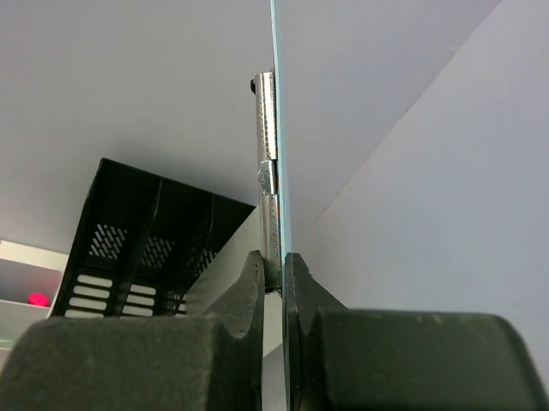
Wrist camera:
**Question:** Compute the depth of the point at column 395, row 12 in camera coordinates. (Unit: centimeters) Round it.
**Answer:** 40 centimetres

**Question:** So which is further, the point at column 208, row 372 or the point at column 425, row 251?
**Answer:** the point at column 425, row 251

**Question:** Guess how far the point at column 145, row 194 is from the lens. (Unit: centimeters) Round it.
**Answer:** 52 centimetres

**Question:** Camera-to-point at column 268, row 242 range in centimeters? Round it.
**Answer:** 13 centimetres

